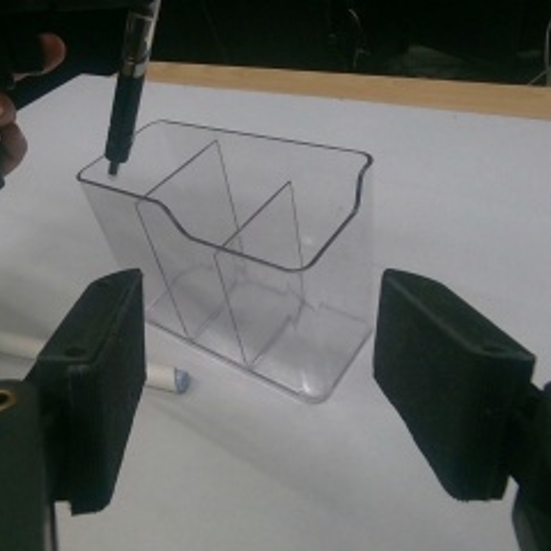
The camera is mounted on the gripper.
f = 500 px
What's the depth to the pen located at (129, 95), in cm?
20.9 centimetres
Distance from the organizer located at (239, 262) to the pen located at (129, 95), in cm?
8.5 centimetres
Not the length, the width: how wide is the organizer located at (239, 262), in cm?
13.3 centimetres
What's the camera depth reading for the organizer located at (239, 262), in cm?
19.7 centimetres
